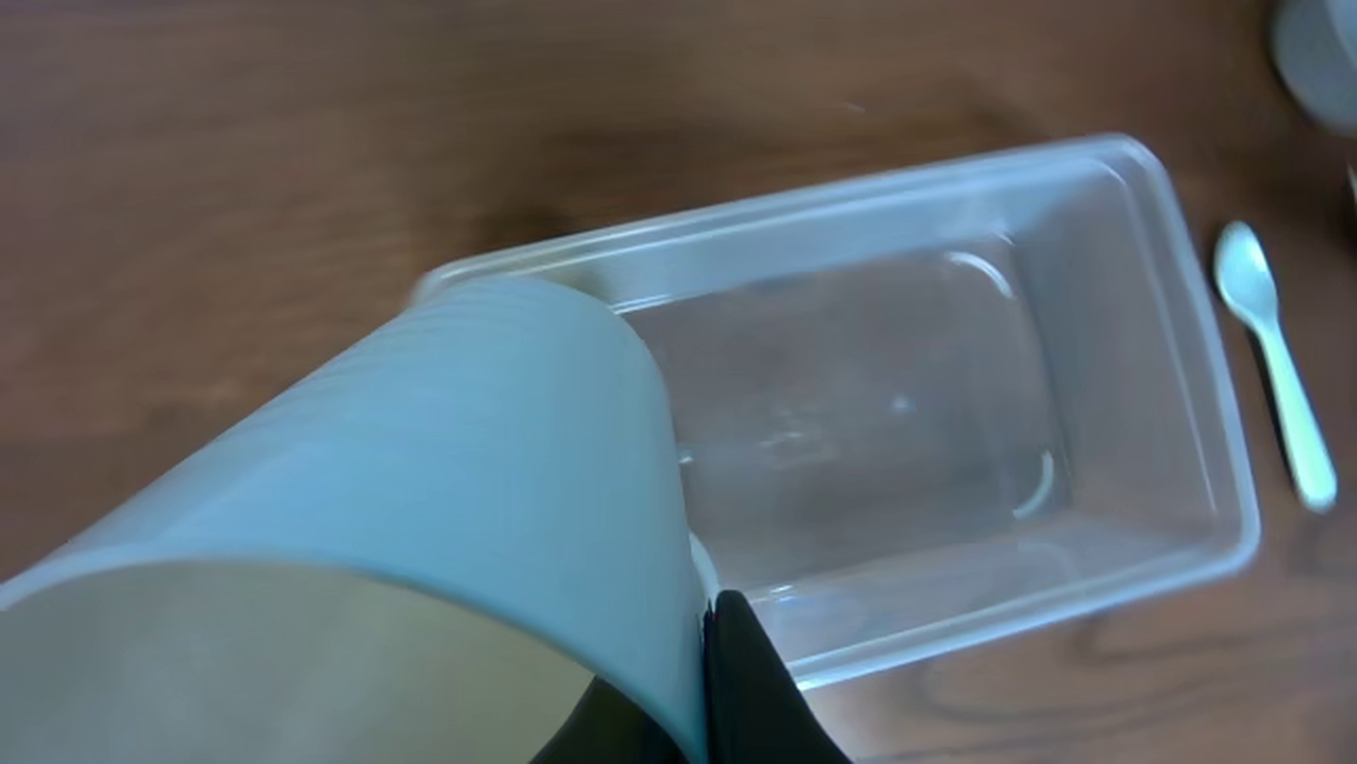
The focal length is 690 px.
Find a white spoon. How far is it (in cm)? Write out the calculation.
Position in the image: (1245, 285)
Opposite edges: (1226, 227), (1321, 511)
Span in pixels = sqrt((1321 - 1226)^2 + (511 - 227)^2) = 299 px
True span: about 17.0 cm
Depth = focal length * true span / span in pixels = 690 * 17.0 / 299 = 39.2 cm
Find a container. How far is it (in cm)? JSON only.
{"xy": [925, 330], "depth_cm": 37.5}
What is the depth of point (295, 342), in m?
0.35
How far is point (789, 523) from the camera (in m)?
0.36
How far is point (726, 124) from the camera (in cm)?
37.6
